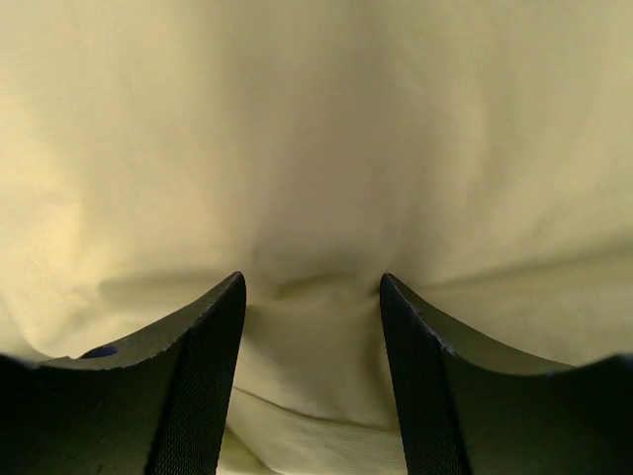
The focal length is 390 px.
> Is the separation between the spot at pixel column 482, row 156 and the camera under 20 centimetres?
Yes.
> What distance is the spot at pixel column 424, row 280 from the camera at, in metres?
0.143 metres.
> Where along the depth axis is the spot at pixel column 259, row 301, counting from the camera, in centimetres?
16.1 centimetres.
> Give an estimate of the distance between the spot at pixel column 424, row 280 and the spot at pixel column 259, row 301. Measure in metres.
0.067 metres.
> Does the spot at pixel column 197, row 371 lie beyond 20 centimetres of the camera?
No.
